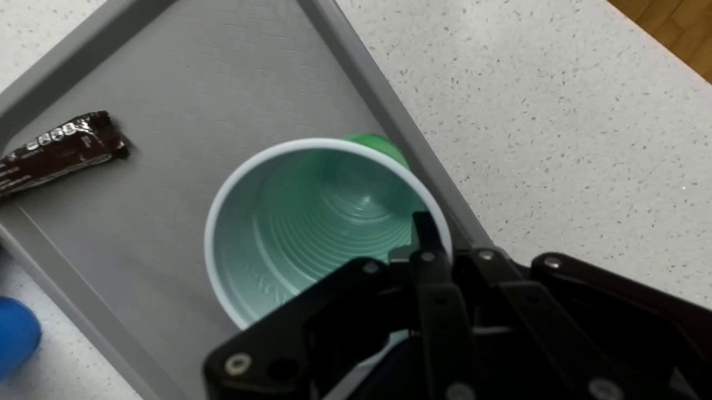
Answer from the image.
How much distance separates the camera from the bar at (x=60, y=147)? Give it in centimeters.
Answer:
about 27.5 centimeters
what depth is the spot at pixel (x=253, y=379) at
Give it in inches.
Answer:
about 3.2 inches
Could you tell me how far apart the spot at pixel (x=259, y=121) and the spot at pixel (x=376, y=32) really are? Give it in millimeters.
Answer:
about 103 millimeters
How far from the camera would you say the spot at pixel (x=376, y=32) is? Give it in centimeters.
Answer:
about 27.6 centimeters
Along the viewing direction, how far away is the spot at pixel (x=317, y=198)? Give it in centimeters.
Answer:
about 23.1 centimeters
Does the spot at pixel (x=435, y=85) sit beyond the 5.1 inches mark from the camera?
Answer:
yes
